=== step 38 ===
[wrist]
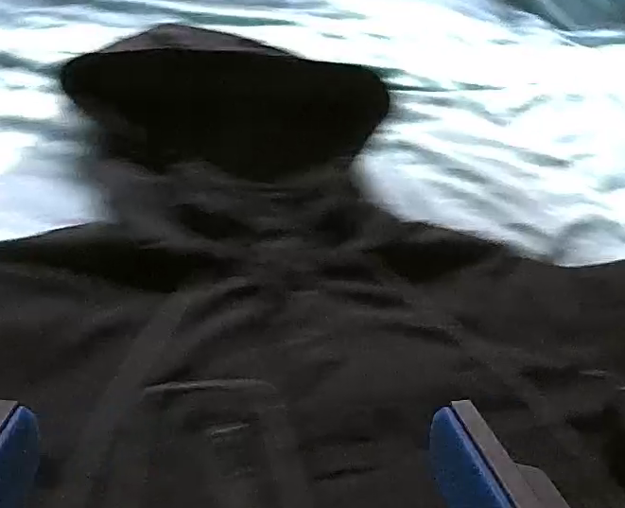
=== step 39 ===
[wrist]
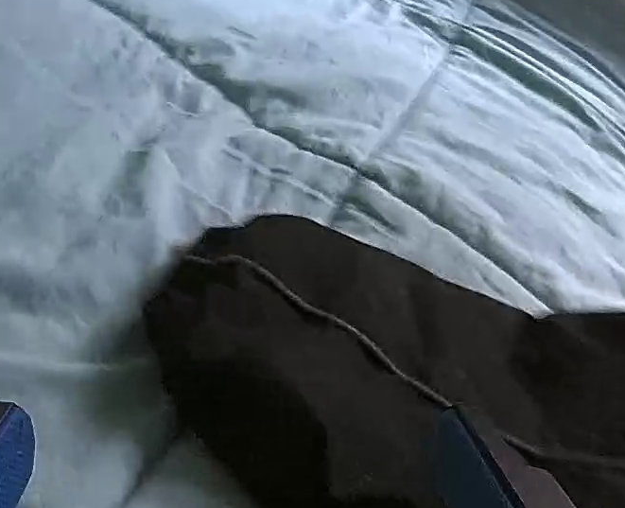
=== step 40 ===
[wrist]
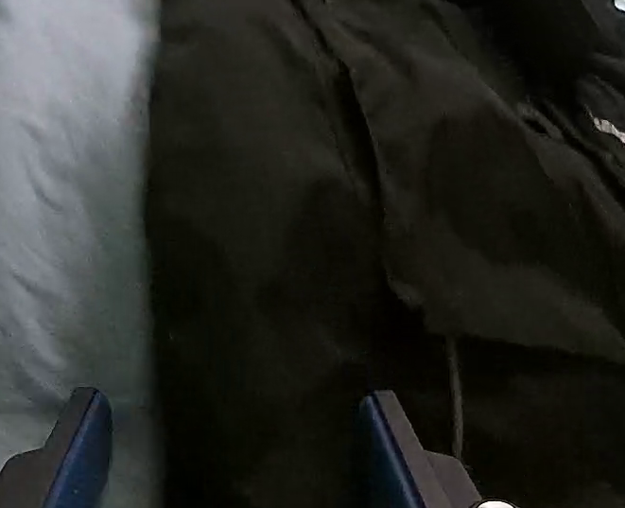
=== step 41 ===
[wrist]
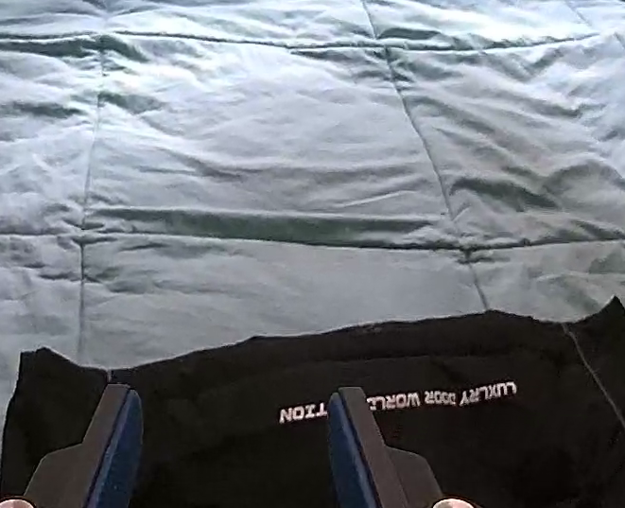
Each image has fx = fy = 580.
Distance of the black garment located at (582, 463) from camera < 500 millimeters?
Yes
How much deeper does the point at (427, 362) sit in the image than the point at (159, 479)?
~68 millimeters
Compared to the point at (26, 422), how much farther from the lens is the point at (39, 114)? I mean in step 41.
~267 millimeters
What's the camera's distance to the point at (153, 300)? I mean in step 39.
~238 millimeters
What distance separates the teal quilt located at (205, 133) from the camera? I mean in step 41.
~642 millimeters
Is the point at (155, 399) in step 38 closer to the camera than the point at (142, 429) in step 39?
No
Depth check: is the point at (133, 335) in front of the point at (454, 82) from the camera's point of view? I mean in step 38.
Yes
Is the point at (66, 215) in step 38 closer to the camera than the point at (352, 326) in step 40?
No
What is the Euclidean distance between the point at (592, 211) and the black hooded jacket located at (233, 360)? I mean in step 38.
~431 millimeters
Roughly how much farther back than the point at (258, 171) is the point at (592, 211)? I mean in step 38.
~110 millimeters
